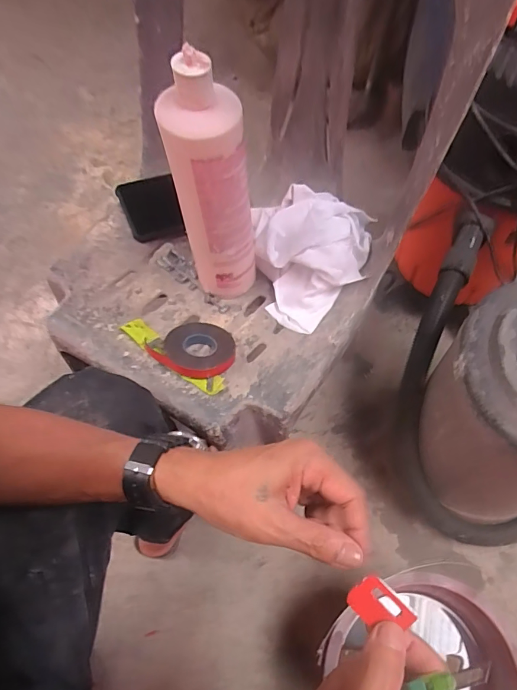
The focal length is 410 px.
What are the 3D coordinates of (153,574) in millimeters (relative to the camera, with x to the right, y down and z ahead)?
(-196, 431, 717)

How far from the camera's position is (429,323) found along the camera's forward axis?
0.693 m

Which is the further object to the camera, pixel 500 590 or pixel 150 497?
pixel 500 590

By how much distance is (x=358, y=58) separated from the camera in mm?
1194

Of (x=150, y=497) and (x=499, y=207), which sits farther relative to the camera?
(x=499, y=207)

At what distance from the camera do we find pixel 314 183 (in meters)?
0.619

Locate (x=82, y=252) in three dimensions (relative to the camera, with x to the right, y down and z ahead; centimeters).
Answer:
(-21.8, -10.3, 59.4)

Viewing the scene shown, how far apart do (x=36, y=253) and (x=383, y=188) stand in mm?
931

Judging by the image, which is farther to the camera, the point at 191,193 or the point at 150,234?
the point at 150,234

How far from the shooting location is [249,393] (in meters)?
0.481

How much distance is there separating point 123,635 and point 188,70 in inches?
31.05

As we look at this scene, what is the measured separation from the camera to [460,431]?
0.559m

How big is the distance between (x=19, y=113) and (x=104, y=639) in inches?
53.34

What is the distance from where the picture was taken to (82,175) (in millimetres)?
1262

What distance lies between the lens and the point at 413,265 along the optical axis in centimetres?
91.8

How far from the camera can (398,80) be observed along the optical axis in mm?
1293

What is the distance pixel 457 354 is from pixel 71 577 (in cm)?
52.7

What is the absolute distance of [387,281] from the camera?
0.990 metres

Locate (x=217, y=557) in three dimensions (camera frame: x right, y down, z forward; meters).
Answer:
(-0.078, 0.410, 0.732)

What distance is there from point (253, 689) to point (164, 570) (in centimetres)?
26.3

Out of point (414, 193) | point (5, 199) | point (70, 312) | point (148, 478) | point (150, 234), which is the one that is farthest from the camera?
point (5, 199)

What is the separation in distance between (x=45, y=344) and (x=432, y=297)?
82.1cm

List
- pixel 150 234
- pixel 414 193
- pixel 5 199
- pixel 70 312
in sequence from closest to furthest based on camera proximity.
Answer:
pixel 414 193, pixel 70 312, pixel 150 234, pixel 5 199
